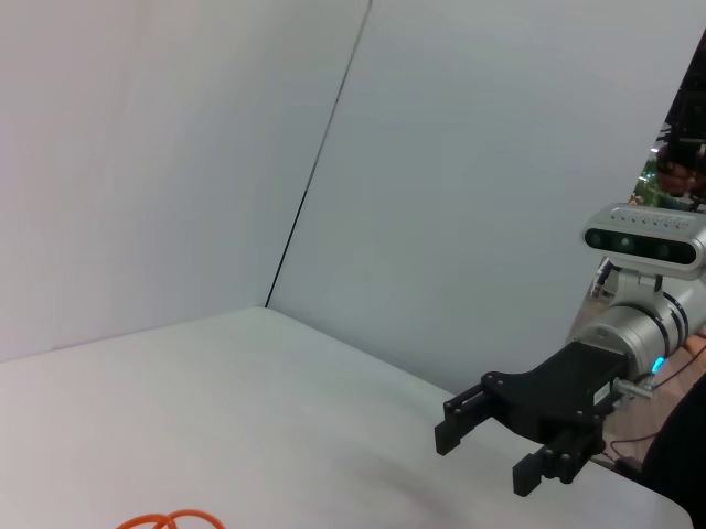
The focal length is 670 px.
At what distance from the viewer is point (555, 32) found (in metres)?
0.793

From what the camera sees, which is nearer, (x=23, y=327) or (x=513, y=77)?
(x=23, y=327)

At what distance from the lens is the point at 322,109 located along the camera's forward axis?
0.858m

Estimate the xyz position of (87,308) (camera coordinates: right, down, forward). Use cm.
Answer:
(-22.7, 3.6, 59.7)

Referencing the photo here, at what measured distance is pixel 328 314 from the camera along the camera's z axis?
916 mm

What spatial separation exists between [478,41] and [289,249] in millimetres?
361

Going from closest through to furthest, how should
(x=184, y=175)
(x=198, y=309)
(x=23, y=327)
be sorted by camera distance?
(x=23, y=327)
(x=184, y=175)
(x=198, y=309)

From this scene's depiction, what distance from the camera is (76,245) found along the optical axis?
1.818 feet

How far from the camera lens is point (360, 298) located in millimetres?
899

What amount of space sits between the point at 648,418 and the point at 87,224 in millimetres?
3209

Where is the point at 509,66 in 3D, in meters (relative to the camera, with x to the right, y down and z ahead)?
(0.196, -0.242, 0.812)

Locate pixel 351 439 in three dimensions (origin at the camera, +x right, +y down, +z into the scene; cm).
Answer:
(0.5, 15.8, 61.9)

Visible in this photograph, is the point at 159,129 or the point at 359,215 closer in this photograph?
the point at 159,129

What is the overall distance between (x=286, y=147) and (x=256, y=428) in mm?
367

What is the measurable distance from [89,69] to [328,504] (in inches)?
14.30

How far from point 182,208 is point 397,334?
1.149ft

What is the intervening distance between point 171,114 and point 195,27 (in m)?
0.077

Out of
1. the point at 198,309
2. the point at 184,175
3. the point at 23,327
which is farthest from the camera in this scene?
the point at 198,309

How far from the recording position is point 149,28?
0.531 m

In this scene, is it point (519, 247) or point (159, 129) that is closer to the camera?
point (159, 129)

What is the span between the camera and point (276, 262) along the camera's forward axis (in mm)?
914

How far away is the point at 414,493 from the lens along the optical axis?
1.846ft

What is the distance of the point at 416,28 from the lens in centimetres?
84.6
